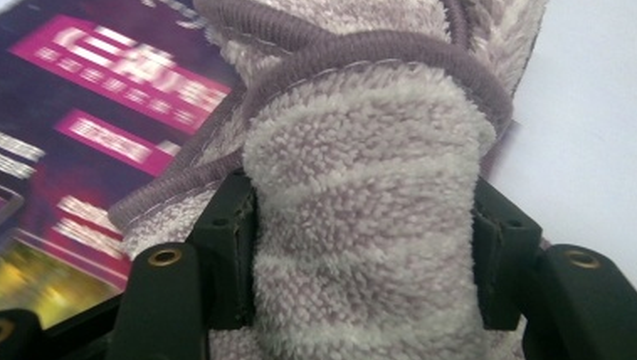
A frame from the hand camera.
Q1. If you stretched a string from the book cover at column 91, row 106 straight to the cloth at column 360, row 258, how long would it be?
[A] 114 mm [B] 249 mm [C] 52 mm [D] 24 mm
A1. A

Q2. distance camera the cloth at column 360, row 258
[A] 65 mm [B] 16 mm [C] 33 mm
A2. A

Q3. Who's farther from the camera here, the spot at column 585, row 335 or the spot at column 331, row 68?
[A] the spot at column 331, row 68 [B] the spot at column 585, row 335
A3. A

Q4. the depth at the book cover at column 91, row 106?
[A] 18 mm [B] 34 mm [C] 66 mm [D] 127 mm
A4. D

Q5. How far away does the spot at column 407, row 123 sit from the point where this was shot?
[A] 400 mm [B] 124 mm [C] 223 mm [D] 69 mm
A5. D

